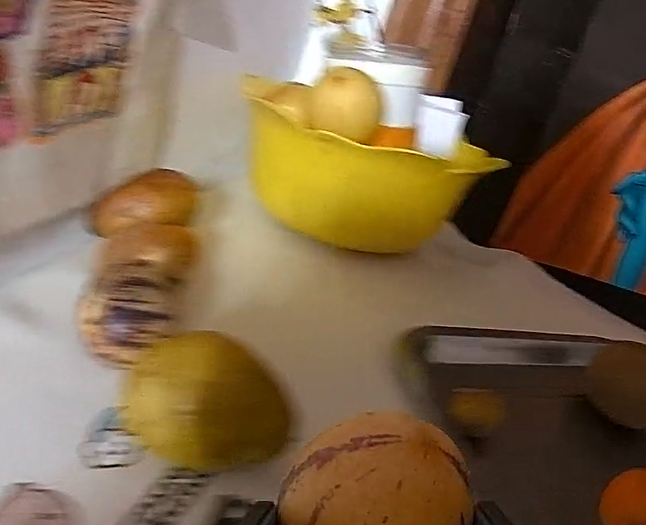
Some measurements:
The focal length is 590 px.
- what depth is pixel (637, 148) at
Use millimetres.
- 795 mm.
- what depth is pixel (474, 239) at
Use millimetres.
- 836 mm.
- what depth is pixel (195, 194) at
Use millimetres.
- 382 mm.
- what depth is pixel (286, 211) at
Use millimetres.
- 439 mm.
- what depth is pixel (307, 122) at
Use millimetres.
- 386 mm.
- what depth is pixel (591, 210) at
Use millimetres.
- 838 mm.
